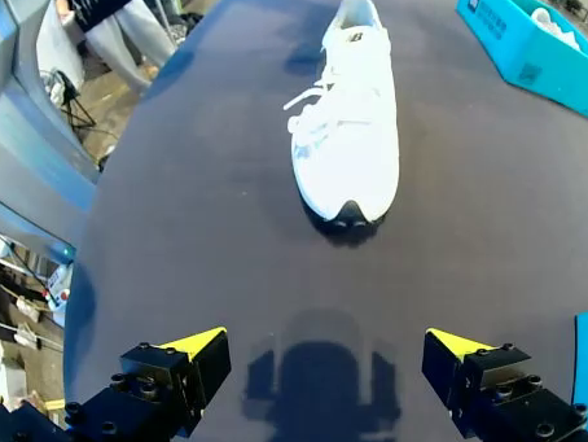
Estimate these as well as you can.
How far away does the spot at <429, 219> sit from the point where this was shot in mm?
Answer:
250 millimeters
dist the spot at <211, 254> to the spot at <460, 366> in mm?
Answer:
237 millimeters
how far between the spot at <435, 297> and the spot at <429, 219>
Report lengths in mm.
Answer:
79 millimeters
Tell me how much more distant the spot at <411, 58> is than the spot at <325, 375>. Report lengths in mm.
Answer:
159 millimeters
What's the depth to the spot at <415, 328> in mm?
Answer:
210 millimeters
